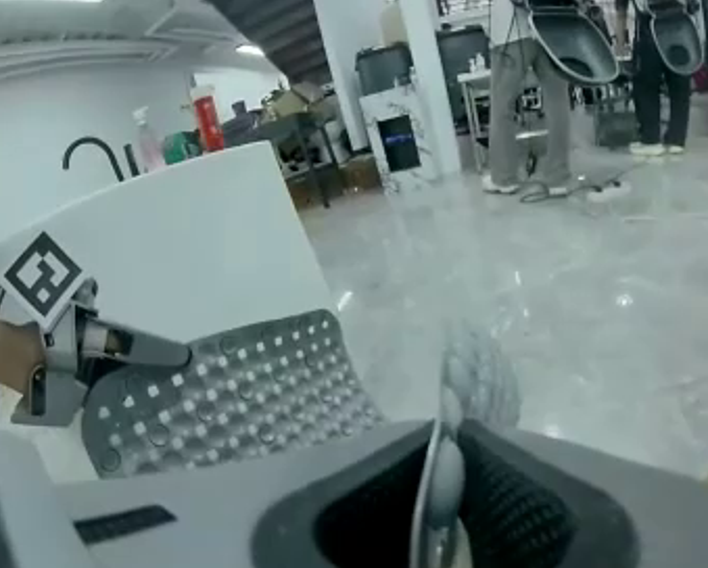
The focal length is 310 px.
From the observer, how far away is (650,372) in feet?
1.310

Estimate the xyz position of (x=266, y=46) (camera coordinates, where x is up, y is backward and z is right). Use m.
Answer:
(3.189, -3.896, -1.425)

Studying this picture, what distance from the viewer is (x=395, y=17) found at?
11.219 feet

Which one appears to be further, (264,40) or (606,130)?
(264,40)

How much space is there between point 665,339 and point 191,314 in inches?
37.38

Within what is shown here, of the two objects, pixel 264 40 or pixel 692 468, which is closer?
pixel 692 468

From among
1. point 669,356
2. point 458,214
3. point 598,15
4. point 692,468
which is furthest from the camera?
point 598,15

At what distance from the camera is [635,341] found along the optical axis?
0.469m

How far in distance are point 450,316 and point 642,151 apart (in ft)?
7.308

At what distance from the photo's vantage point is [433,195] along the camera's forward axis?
2096mm

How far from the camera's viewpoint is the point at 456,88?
251.2cm

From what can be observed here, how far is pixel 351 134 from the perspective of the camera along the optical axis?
3102 millimetres

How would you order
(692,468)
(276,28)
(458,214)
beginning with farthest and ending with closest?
1. (276,28)
2. (458,214)
3. (692,468)

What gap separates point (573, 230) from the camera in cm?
96.8

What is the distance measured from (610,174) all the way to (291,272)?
184.1 centimetres

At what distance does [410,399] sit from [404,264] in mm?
685

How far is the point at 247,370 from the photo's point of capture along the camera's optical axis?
384 millimetres

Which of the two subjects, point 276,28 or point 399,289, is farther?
point 276,28

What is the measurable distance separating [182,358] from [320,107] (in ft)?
10.532

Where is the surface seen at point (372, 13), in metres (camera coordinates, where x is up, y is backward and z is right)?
(3.753, -3.646, -0.014)

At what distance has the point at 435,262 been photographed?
1.154m

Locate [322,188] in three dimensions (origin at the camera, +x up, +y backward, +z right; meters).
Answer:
(0.887, -2.998, -0.320)

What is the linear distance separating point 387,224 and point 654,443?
1614mm
